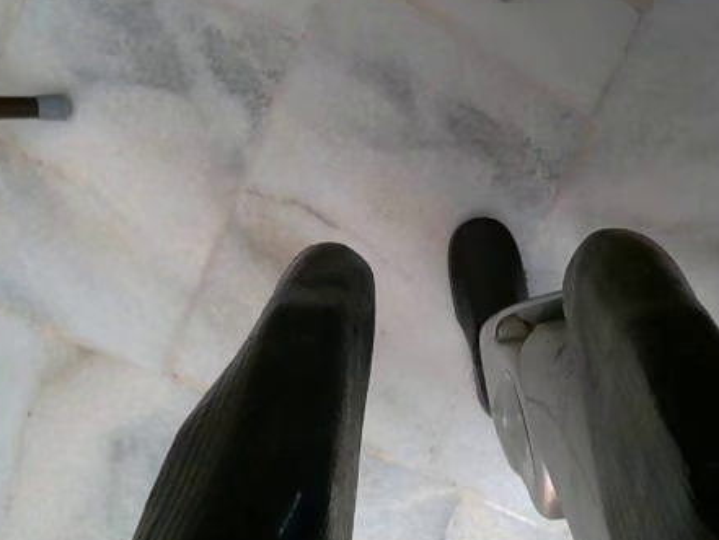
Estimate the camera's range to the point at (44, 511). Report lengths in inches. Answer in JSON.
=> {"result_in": 28.6}
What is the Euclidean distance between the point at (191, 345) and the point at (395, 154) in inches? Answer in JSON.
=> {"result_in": 10.9}
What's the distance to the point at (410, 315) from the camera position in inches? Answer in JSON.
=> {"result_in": 25.9}
